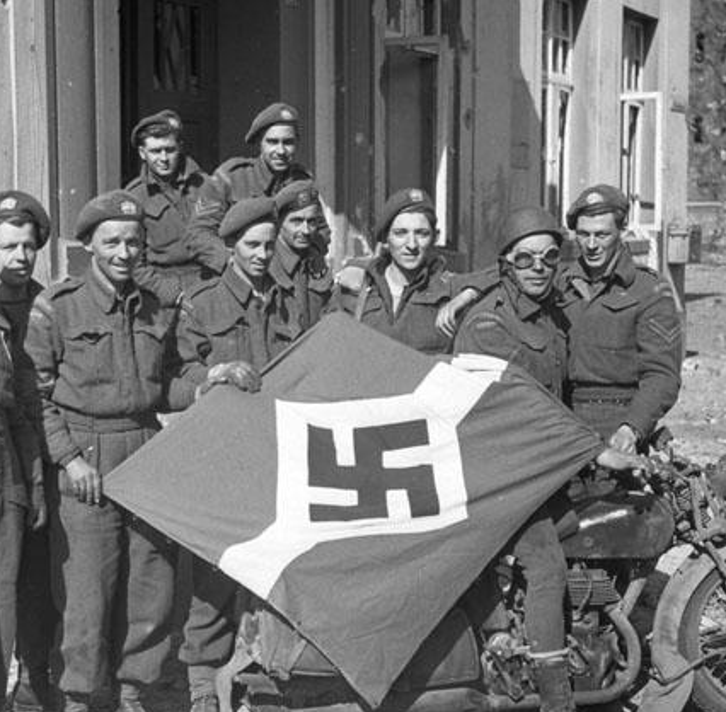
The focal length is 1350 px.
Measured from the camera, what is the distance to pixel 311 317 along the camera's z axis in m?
5.44

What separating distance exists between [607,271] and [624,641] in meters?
1.49

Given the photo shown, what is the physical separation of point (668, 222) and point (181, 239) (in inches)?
374

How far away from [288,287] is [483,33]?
615 cm

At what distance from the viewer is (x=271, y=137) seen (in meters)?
6.46

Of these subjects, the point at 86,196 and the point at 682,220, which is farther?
the point at 682,220

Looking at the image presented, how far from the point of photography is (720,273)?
29.7 metres

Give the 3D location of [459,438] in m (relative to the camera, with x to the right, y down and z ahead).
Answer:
(0.32, 0.28, 4.55)

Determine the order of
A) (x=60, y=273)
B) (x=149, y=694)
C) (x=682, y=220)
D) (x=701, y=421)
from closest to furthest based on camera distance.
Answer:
(x=149, y=694) < (x=60, y=273) < (x=701, y=421) < (x=682, y=220)

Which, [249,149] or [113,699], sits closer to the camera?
[113,699]

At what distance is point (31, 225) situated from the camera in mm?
4346

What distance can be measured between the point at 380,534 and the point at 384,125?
5.47m

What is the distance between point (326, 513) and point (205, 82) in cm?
501

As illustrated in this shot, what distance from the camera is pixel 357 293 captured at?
18.8ft

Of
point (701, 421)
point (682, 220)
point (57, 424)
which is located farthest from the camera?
point (682, 220)

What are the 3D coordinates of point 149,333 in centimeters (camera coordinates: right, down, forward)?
(-75, -8, 469)

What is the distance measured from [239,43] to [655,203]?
249 inches

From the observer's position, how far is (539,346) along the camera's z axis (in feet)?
16.5

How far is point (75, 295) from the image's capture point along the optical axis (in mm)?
4593

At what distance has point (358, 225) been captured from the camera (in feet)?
29.8

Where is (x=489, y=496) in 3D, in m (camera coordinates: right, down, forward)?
(0.42, 0.47, 4.48)

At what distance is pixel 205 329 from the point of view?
16.4 ft

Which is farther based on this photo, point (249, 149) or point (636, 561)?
point (249, 149)
